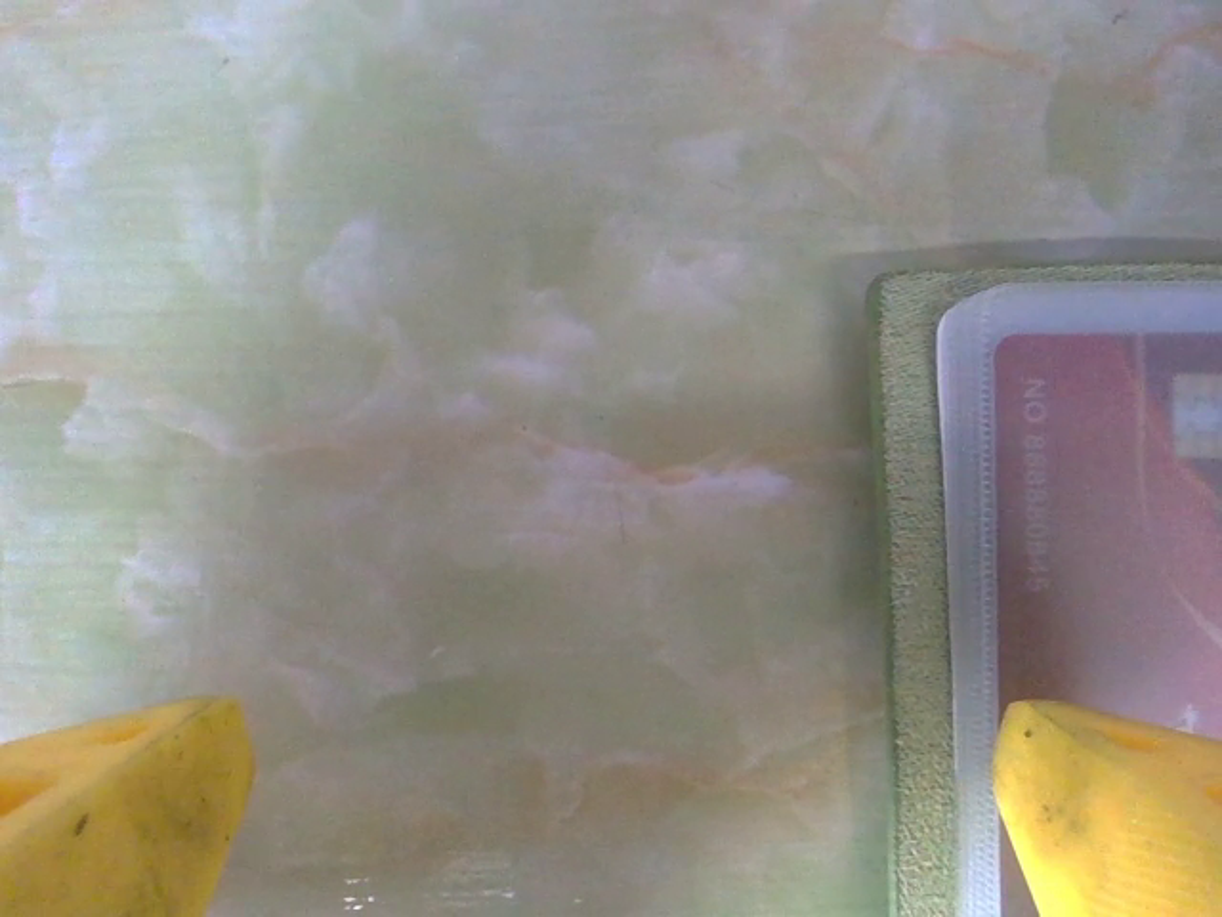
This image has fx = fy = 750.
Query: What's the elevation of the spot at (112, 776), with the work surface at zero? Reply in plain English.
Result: It's 3.8 cm up.
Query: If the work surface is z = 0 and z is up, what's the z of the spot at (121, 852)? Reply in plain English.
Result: Its height is 3.7 cm.
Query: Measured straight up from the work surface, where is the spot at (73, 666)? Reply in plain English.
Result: It's 0.0 cm up.
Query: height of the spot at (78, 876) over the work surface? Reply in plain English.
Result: Its height is 4.2 cm.
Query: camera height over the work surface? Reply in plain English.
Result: It's 10.9 cm up.
